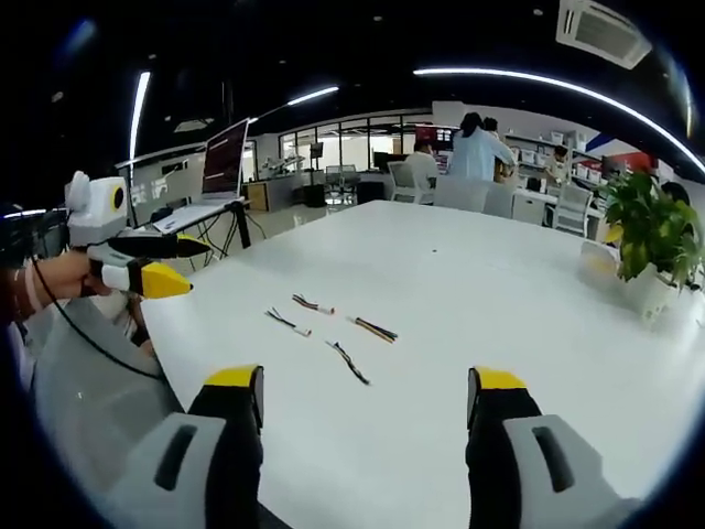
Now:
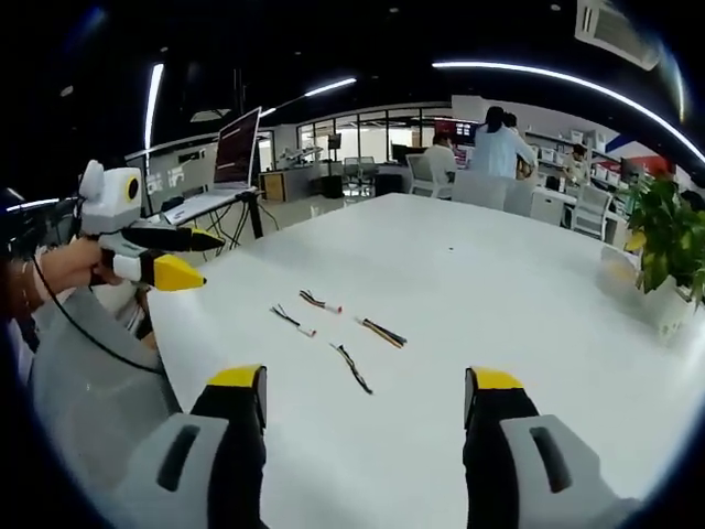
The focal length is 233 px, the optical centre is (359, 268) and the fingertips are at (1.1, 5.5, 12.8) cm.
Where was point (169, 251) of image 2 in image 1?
[155, 259]
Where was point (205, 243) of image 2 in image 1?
[191, 248]
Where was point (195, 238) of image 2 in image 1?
[181, 244]
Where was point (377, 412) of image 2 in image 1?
[374, 406]
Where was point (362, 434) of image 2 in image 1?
[363, 425]
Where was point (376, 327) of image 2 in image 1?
[368, 325]
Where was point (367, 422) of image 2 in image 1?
[367, 413]
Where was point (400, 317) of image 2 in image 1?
[389, 317]
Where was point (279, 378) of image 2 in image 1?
[276, 378]
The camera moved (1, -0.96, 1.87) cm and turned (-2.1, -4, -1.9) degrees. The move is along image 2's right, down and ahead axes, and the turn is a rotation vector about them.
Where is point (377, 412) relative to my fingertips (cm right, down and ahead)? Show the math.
In image 1: (374, 406)
Lens distortion: too large to triangulate
Depth by eye ≈ 19.9 cm
Right of the camera ≈ 1.8 cm
Down from the camera ≈ 14.3 cm
From the fingertips = (right, down, depth) − fingertips = (1.8, 14.3, 19.9) − (1.1, 5.5, 12.8) = (0.7, 8.8, 7.1) cm
Between the fingers? no
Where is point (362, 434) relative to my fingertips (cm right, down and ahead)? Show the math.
In image 1: (363, 425)
Lens distortion: too large to triangulate
Depth by eye ≈ 17.8 cm
Right of the camera ≈ 0.4 cm
Down from the camera ≈ 15.6 cm
From the fingertips = (right, down, depth) − fingertips = (0.4, 15.6, 17.8) − (1.1, 5.5, 12.8) = (-0.7, 10.1, 5.0) cm
Between the fingers? no
